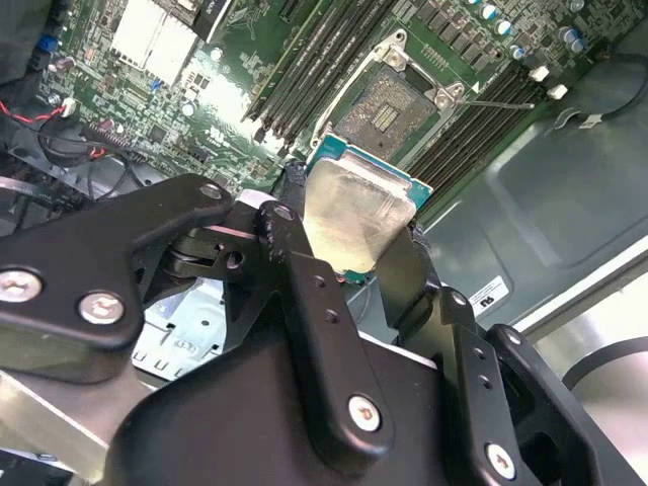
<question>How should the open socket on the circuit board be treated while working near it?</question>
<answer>Keep the gripper and any loose parts from touching or scraping the delicate contacts inside it.</answer>
<question>So how far away from us is the spot at (244, 110) in this picture in meters? Leave out the unit.</question>
<answer>0.30</answer>
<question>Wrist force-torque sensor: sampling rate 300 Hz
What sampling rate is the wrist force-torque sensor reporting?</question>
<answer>300 Hz</answer>
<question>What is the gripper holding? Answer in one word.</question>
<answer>CPU</answer>
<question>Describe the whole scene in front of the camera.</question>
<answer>A black robotic gripper is working above an open computer chassis with a green circuit board inside. The board has an open socket with a raised metal lever, rows of long dark slots on either side, and many small components. Bare metal panels of the case are visible to the right, and some red and black wires are at the left.</answer>
<question>quick check: the cpu at (354, 218) or the spot at (270, 243) closer to cam?</question>
<answer>spot at (270, 243)</answer>
